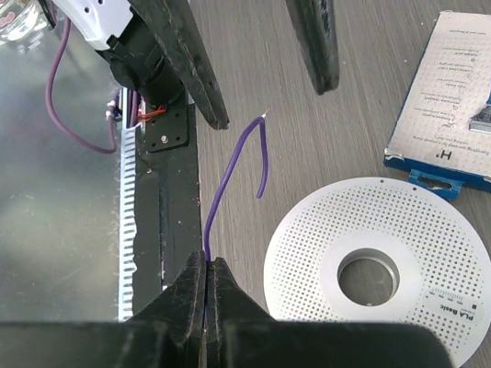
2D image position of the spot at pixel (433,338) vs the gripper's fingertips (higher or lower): Lower.
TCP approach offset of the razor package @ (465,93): 266 millimeters.
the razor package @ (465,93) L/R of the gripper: Right.
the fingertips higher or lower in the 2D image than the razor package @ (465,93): Lower.
